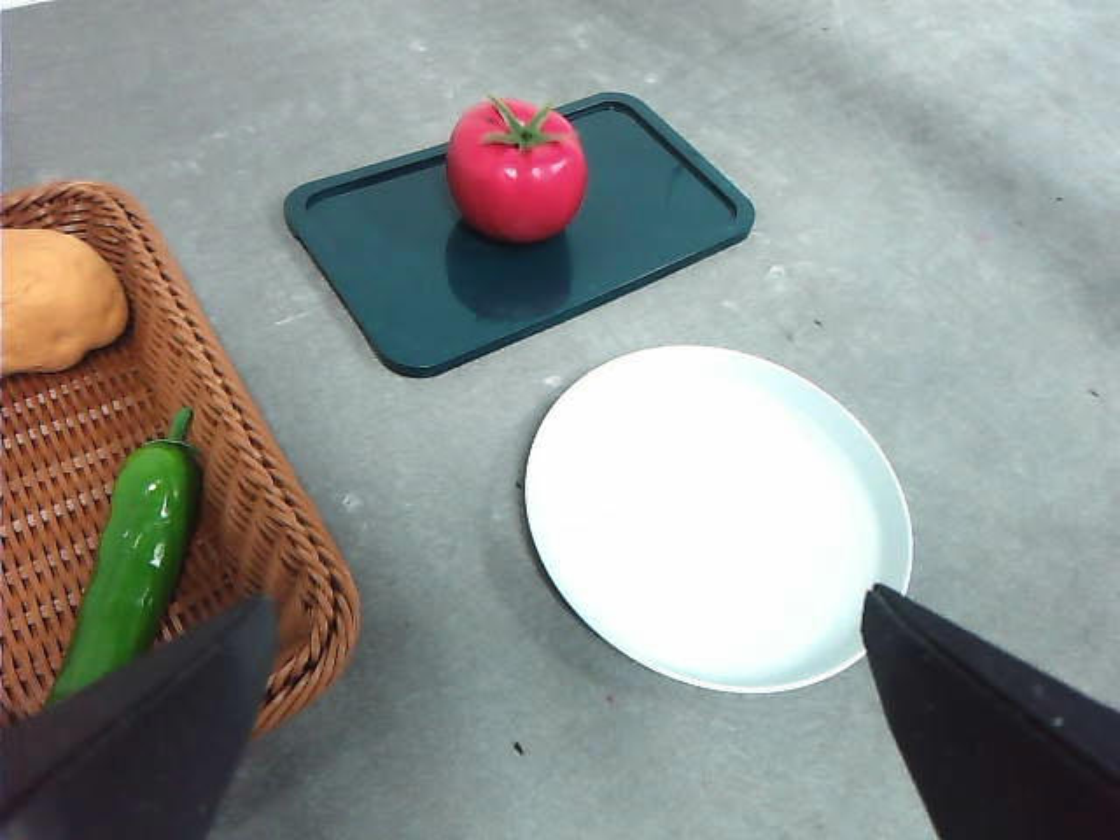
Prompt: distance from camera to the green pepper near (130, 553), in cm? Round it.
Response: approximately 31 cm

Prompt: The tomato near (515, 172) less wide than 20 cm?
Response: yes

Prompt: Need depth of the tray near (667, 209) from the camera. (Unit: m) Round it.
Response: approximately 0.52 m

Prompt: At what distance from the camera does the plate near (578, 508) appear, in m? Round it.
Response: approximately 0.38 m

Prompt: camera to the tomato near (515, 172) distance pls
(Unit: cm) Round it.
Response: approximately 44 cm

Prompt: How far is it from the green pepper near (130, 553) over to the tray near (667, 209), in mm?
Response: approximately 368 mm

